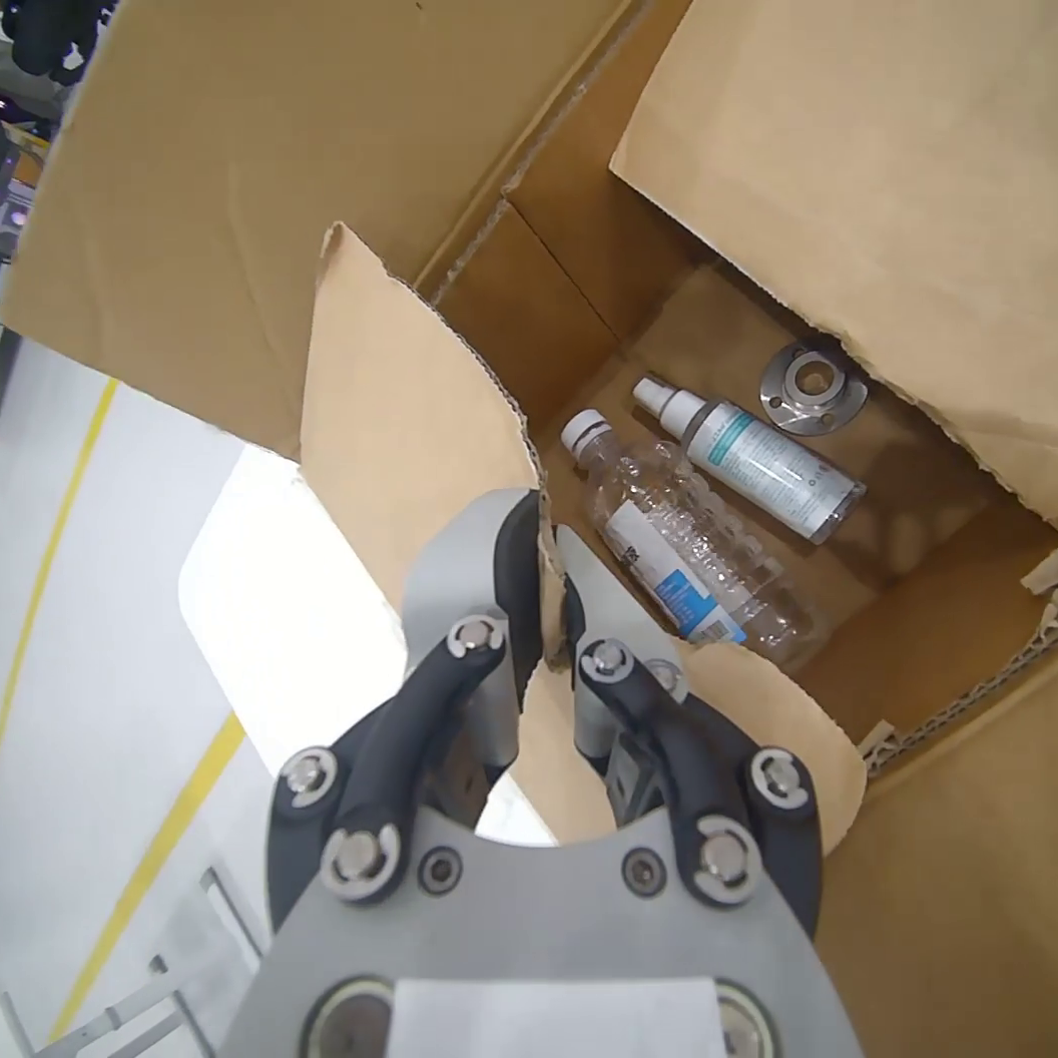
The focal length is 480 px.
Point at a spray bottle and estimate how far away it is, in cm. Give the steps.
Pixel: (765, 460)
Opposite edges: (638, 380), (843, 519)
Size in pixels = √((843 − 638)² + (519 − 380)²) = 248 px
Physical size ≈ 14.0 cm
Distance from the camera = focal length × physical size / size in pixels = 480 × 14.0 / 248 = 27.1 cm
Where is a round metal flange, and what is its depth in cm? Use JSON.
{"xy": [815, 387], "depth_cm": 26.5}
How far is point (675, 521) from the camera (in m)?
0.256
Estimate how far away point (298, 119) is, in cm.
15.0
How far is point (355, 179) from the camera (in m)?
0.166
